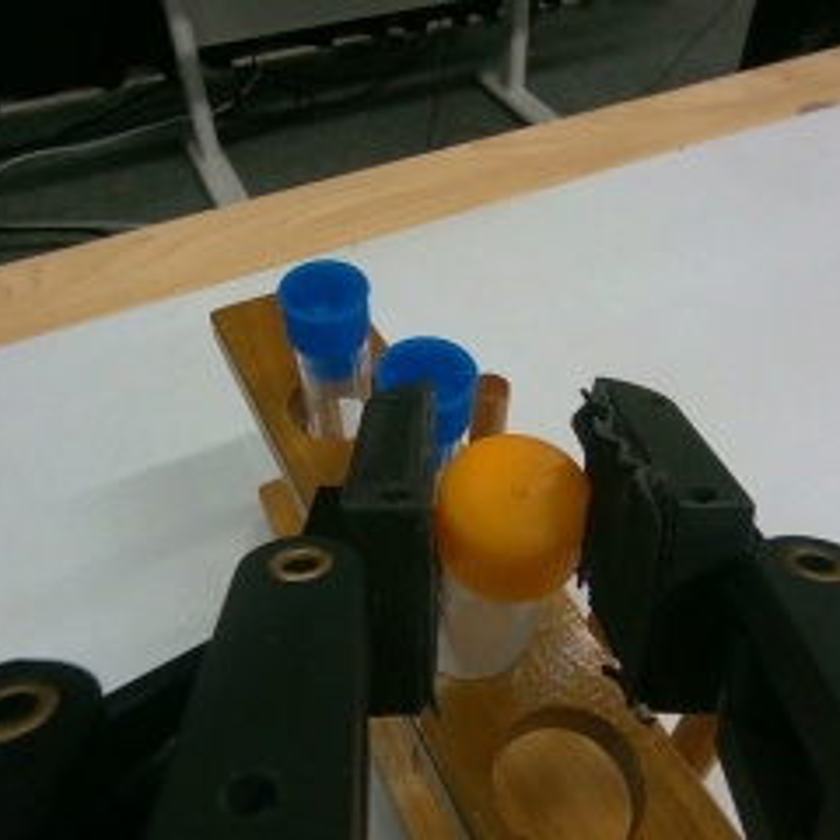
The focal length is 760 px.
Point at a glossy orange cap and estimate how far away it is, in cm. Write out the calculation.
Position in the image: (516, 488)
Opposite edges: (502, 600), (519, 437)
Size in the image = sqrt((519 - 502)**2 + (600 - 437)**2) = 164 px
Physical size ~ 2.0 cm
Depth = focal length * physical size / size in the image = 760 * 2.0 / 164 = 9.3 cm
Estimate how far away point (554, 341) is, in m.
0.315
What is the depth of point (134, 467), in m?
0.269
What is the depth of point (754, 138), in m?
0.436
